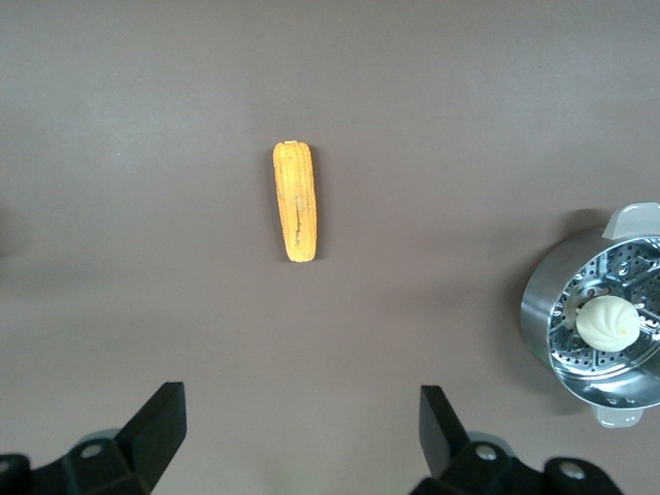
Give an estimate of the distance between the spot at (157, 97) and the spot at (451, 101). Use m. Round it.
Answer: Roughly 0.38 m.
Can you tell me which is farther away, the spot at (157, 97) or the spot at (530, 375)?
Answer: The spot at (530, 375).
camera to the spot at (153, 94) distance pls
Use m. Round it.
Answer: Roughly 0.51 m.
